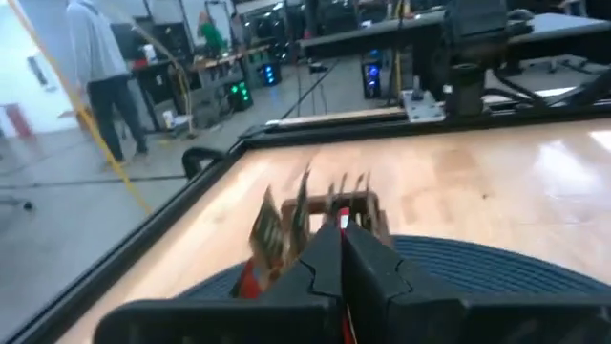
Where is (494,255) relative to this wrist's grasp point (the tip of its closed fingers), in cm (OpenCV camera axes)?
(12.5, 4.0, 11.4)

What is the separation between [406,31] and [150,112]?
4.056m

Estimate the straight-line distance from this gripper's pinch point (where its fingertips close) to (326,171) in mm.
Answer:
306

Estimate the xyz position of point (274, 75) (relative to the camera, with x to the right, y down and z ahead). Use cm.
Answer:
(-60.4, -180.2, 556.5)

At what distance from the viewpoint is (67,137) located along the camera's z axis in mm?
5134

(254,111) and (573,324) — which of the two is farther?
(254,111)

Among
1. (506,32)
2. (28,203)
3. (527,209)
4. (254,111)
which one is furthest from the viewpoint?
(254,111)

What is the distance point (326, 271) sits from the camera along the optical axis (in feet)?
0.221

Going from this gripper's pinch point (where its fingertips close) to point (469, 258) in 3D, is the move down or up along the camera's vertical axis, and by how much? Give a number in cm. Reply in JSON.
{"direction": "down", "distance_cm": 4.2}

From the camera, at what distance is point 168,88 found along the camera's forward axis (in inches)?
162.62

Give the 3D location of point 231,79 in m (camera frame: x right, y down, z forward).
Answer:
(-1.154, -1.437, 4.655)

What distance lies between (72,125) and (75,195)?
11.218 ft

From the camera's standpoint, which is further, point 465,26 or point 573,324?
point 465,26

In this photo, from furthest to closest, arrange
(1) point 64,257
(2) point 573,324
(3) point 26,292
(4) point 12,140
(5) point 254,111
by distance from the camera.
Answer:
(4) point 12,140
(5) point 254,111
(1) point 64,257
(3) point 26,292
(2) point 573,324

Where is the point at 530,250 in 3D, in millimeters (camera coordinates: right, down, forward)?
(165, 56, 227)

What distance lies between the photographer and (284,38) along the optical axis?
219.92 inches

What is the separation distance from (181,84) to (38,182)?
1962 mm

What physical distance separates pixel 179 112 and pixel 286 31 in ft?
8.407

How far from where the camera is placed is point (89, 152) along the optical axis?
13.312 ft

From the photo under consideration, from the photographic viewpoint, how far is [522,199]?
0.933 feet

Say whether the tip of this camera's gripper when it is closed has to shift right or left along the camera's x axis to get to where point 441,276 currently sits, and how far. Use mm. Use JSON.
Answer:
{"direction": "right", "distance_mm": 84}

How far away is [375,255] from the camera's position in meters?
0.075

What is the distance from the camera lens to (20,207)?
2779mm

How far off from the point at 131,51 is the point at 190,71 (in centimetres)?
79.0

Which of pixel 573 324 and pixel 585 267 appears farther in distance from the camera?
pixel 585 267

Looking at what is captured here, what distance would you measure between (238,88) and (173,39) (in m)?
1.060

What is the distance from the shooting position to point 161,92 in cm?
411.0
